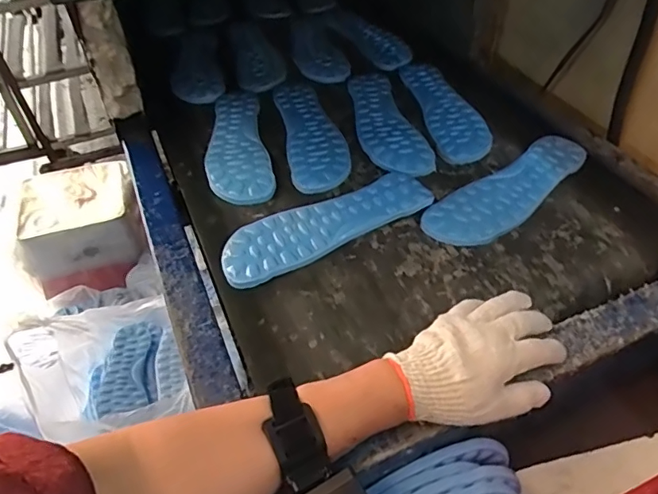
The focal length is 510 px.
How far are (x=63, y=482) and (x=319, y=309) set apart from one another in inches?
11.30

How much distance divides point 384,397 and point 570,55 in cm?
58.7

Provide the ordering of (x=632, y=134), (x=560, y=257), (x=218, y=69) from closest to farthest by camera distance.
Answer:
(x=560, y=257), (x=632, y=134), (x=218, y=69)

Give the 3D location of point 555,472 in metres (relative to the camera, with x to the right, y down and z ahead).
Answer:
(0.220, 0.218, 0.493)

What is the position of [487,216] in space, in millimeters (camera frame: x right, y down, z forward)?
(182, -35, 584)

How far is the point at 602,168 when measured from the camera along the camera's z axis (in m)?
0.655

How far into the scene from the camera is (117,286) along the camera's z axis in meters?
1.189

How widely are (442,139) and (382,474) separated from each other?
1.474 ft

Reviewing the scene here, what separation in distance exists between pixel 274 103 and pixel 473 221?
0.366 meters

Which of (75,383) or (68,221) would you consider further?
(68,221)

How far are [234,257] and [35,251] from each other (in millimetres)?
839

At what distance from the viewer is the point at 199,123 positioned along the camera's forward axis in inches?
29.60

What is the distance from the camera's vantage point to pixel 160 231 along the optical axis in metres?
0.582

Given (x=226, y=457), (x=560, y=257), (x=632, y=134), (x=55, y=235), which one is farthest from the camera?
(x=55, y=235)

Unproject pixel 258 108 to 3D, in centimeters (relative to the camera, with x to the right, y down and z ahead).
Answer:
(-10.7, -21.1, 77.7)

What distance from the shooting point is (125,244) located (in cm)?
121.8

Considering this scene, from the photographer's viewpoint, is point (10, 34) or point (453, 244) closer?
point (453, 244)

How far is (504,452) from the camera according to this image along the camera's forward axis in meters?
0.455

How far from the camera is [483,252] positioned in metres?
0.556

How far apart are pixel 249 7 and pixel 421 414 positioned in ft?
2.896

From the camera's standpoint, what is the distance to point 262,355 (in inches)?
18.94

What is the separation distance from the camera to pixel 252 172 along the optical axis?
2.104ft

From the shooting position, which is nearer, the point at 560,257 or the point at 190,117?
the point at 560,257
